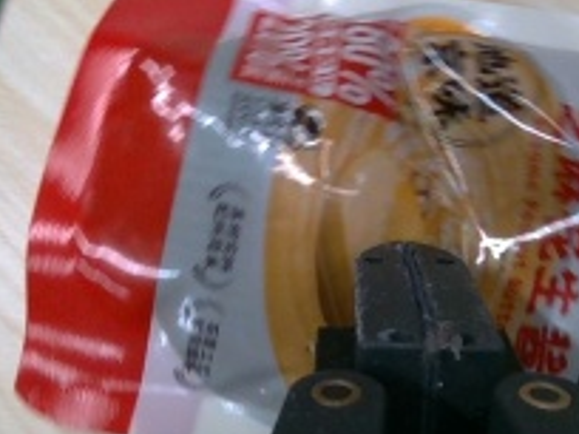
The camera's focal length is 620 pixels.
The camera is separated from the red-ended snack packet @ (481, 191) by 9.0 centimeters.
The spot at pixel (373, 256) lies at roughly 9.1 centimeters from the camera.
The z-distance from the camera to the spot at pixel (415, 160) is 9.3 centimeters.
